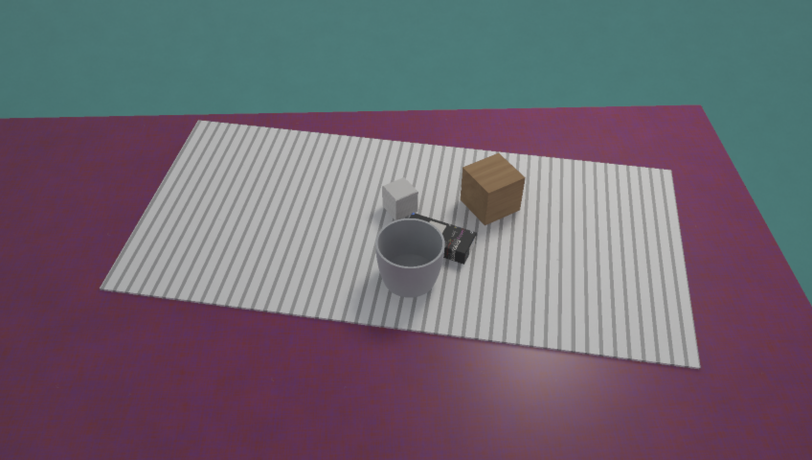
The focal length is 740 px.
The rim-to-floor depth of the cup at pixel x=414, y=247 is 4.8 centimeters.
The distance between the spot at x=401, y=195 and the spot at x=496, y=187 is 11.0 centimeters.
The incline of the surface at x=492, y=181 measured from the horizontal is 0°.
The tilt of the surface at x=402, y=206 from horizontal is 90°.
